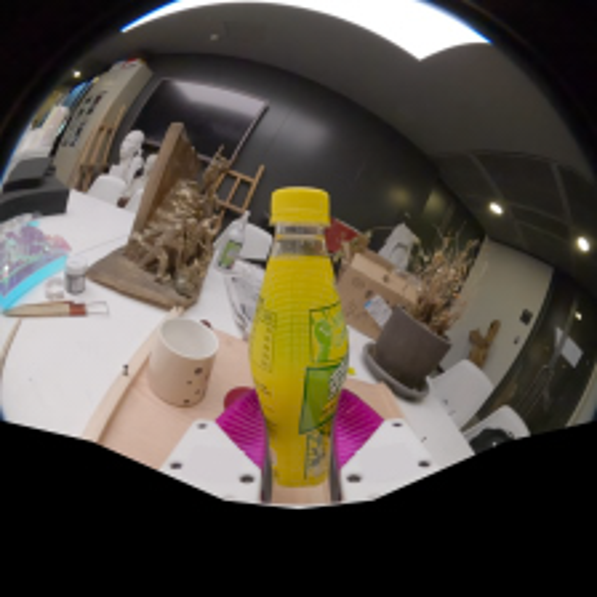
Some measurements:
What width must the gripper clear to close on the yellow bottle? Roughly is fine.

4 cm

So how far away from us is the yellow bottle in this picture? Roughly is fine.

10 cm

